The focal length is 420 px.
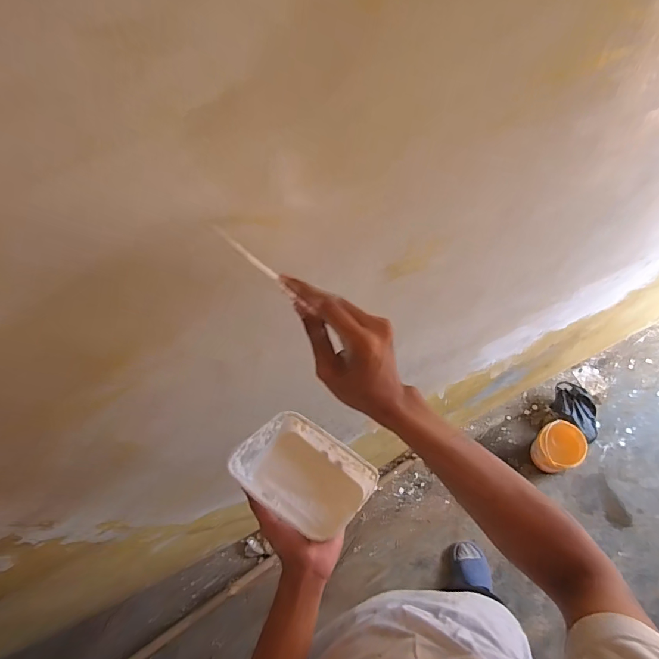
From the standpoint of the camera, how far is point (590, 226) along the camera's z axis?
716 mm

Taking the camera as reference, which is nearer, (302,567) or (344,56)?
(344,56)

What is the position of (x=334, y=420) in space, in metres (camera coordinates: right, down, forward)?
(0.020, 0.216, 0.955)

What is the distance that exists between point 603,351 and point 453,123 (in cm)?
153.6

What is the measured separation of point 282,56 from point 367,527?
1414 mm

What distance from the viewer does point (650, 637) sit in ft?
0.79

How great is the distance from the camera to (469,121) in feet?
1.46

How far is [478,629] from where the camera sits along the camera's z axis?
440 millimetres

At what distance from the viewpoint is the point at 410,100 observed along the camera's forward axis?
16.27 inches

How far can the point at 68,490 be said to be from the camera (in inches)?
27.34

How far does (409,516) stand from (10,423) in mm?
1221

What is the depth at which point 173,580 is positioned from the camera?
141.2 cm

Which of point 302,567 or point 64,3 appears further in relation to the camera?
point 302,567

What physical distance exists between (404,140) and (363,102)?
0.202ft

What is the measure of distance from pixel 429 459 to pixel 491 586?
3.907 feet

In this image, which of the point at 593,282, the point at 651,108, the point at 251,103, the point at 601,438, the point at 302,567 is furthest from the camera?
the point at 601,438

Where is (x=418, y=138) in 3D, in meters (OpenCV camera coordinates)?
(0.095, -0.189, 0.442)

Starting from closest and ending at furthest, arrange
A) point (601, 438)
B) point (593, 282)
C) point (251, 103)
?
point (251, 103) → point (593, 282) → point (601, 438)

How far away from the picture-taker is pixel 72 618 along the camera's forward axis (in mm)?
1376

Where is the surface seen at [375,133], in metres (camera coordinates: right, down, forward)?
(0.049, -0.182, 0.422)

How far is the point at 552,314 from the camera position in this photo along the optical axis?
1.00 meters

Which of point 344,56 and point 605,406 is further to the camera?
point 605,406

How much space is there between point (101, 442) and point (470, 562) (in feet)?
3.95
